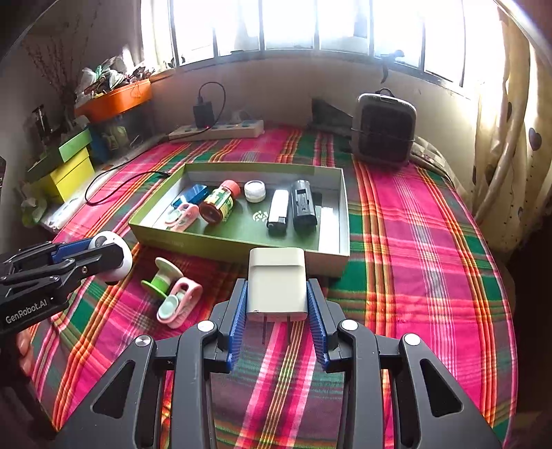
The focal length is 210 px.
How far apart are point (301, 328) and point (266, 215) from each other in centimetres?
14.4

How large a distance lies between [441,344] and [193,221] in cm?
30.9

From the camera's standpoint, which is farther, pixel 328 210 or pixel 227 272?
pixel 328 210

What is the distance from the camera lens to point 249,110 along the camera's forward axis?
1.723ft

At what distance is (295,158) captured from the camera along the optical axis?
364mm

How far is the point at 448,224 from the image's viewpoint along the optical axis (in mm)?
239

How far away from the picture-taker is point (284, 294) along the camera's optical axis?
10.8 cm

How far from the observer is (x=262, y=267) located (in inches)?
4.66

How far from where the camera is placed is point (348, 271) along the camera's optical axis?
0.649 ft

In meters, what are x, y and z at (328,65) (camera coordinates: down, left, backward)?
(-0.412, -0.133, -0.394)

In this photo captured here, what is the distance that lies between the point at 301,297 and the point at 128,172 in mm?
499

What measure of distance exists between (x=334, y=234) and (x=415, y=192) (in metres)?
0.194

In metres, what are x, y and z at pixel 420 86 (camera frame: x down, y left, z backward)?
(-0.372, -0.372, -0.349)

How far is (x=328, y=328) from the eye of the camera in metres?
0.077

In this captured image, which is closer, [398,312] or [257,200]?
[398,312]

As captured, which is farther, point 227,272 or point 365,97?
point 365,97

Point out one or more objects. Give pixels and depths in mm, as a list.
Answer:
- shallow green tray (241, 247): 189 mm
- pink-and-green plaid cloth (414, 241): 219 mm
- cream plug adapter (276, 283): 112 mm
- small white jar (255, 191): 269 mm
- brown bottle (220, 204): 237 mm
- pink clip (179, 304): 160 mm

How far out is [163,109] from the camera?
0.554 meters
